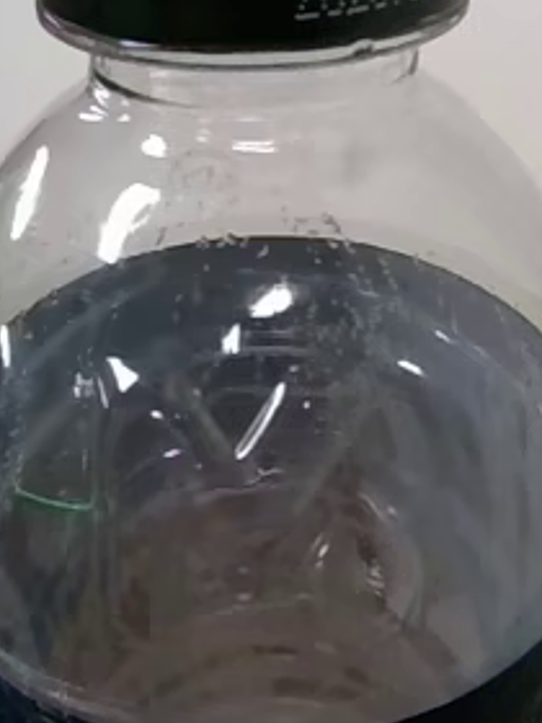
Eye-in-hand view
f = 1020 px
1. Range to the spot at pixel <525, 104>, in cm? Use a full sentence.
The depth at the spot at pixel <525, 104> is 40.9 cm.
2. For this image, determine the depth of the spot at pixel <532, 78>. [cm] Use a full sentence.
The camera is separated from the spot at pixel <532, 78> by 40.1 cm.
3. what is distance of the spot at pixel <535, 151> to the camera
[cm] Use a full sentence.
The camera is separated from the spot at pixel <535, 151> by 41.2 cm.
4. depth from camera for the spot at pixel <530, 73>
[cm] Use a full sentence.
The z-distance from the camera to the spot at pixel <530, 73> is 40.1 cm.
5. How far apart are the spot at pixel <530, 73> and the spot at pixel <535, 151> in real space, point to point, in cm? Use a full sentence.
The spot at pixel <535, 151> lies at a distance from the spot at pixel <530, 73> of about 3.1 cm.
6. So how far is the spot at pixel <532, 78> from the spot at pixel <525, 104>, in cm? Use a full sentence.
In the real scene, the spot at pixel <532, 78> and the spot at pixel <525, 104> are separated by 1.2 cm, point to point.
